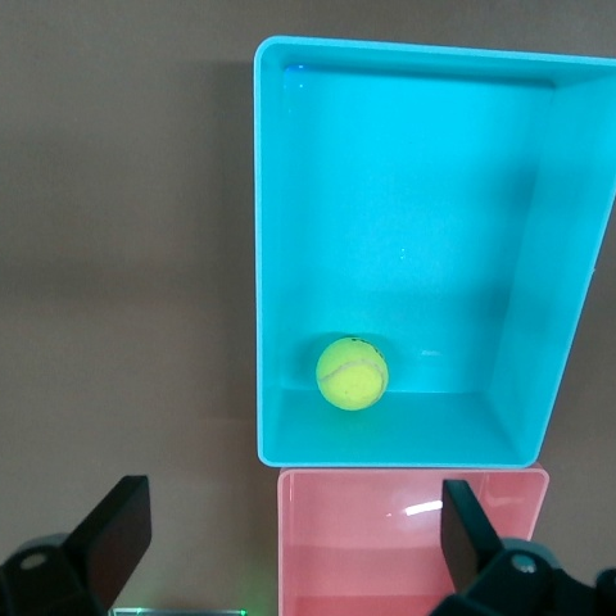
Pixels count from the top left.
With sorted(objs, key=lambda o: -o.x), would the blue bin near (x=436, y=182) appear before or after a detection at the image's centre column? Answer: before
Would pulling the blue bin near (x=436, y=182) to the left bring it closer to the centre of the photo? Answer: yes
